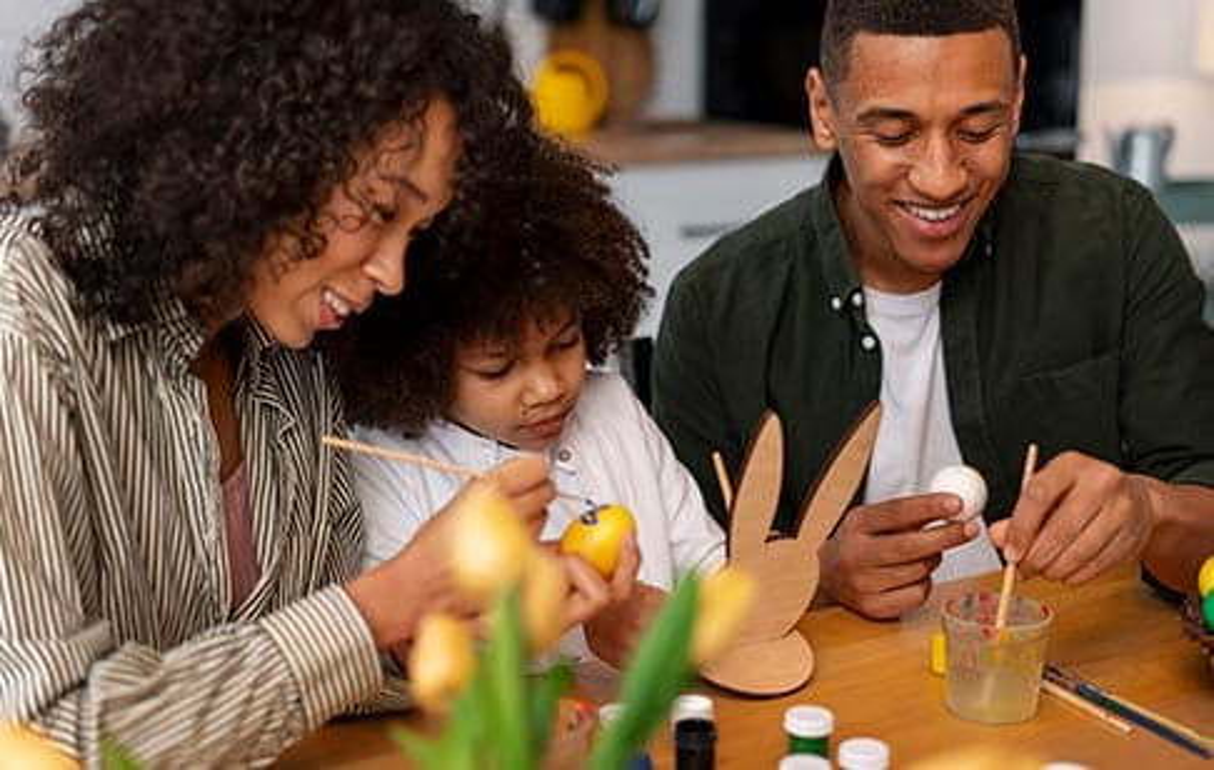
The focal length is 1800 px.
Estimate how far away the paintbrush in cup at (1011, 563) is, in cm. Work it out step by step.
Endpoints: (1035, 444), (1000, 630)
Real span: about 14.7 cm
Span in pixels = sqrt((1035 - 1000)^2 + (630 - 444)^2) = 189 px
Distance = focal length * real span / span in pixels = 1800 * 14.7 / 189 = 140.0 cm
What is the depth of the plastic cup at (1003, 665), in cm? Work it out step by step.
Endpoints: (993, 591), (993, 724)
Real span: about 10.2 cm
Span in pixels = 724 - 591 = 133 px
Distance = focal length * real span / span in pixels = 1800 * 10.2 / 133 = 138.0 cm
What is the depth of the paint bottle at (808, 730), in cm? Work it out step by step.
Endpoints: (809, 704), (809, 754)
Real span: about 3.5 cm
Span in pixels = 754 - 704 = 50 px
Distance = focal length * real span / span in pixels = 1800 * 3.5 / 50 = 126.0 cm
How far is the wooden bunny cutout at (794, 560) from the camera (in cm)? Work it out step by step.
Endpoints: (872, 407), (796, 690)
Real span: about 23.8 cm
Span in pixels = sqrt((872 - 796)^2 + (690 - 407)^2) = 293 px
Distance = focal length * real span / span in pixels = 1800 * 23.8 / 293 = 146.2 cm
